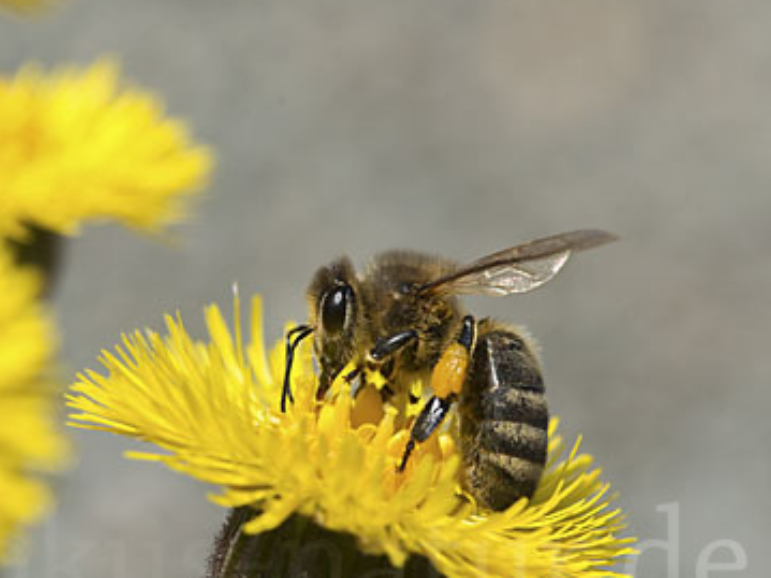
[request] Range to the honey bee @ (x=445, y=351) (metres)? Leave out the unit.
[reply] 0.119
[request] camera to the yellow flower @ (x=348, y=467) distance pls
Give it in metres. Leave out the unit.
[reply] 0.101
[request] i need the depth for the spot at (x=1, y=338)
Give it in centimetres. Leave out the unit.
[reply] 9.6
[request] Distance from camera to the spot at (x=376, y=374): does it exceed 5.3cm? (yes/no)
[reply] yes
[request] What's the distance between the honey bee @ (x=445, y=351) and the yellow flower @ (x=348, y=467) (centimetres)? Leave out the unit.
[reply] 1.9
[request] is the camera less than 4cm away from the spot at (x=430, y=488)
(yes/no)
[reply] no
